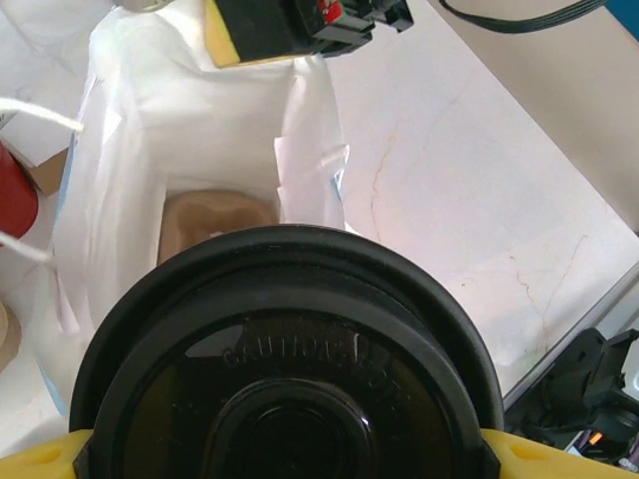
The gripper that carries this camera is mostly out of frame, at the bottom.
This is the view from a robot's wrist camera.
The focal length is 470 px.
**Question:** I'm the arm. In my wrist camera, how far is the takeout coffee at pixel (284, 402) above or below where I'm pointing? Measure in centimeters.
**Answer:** Target offset 1.7 centimetres up.

